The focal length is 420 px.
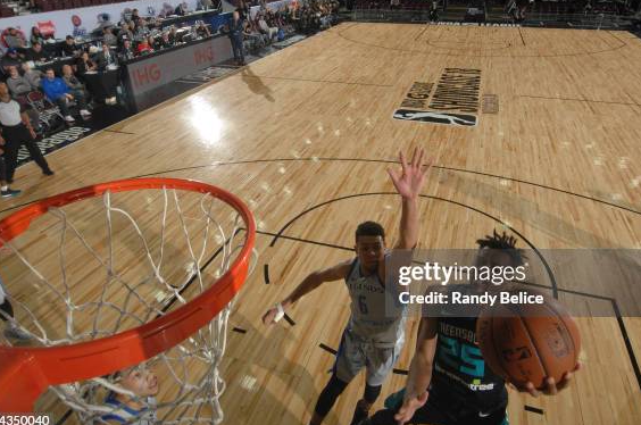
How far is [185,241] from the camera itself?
5215 millimetres

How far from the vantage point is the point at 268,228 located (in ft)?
17.6

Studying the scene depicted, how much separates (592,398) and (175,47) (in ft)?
38.7

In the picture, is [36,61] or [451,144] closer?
[451,144]

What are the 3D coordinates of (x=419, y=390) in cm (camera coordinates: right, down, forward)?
(53, 95, 226)

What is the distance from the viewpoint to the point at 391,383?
335cm

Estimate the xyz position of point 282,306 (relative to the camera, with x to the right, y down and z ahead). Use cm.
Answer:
(-25, 62, 278)

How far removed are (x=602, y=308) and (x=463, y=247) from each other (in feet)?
4.80

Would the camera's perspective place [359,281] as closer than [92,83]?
Yes

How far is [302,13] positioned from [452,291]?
19.4 metres

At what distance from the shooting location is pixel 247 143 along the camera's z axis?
25.8 feet

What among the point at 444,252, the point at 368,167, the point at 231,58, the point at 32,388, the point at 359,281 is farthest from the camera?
the point at 231,58

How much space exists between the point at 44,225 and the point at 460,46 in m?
15.0

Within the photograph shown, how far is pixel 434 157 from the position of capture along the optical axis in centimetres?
713

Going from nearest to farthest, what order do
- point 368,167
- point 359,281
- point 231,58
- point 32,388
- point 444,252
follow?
point 32,388 < point 359,281 < point 444,252 < point 368,167 < point 231,58

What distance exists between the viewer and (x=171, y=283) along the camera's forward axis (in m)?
4.51

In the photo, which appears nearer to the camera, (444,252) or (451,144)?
(444,252)

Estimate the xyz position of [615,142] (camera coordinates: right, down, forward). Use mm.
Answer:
(5416, -1285, 7661)

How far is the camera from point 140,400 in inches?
83.7

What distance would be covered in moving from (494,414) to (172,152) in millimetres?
6732

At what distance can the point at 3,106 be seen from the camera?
597cm

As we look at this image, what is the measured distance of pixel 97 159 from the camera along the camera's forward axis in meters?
7.33

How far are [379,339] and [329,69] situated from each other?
1135 centimetres
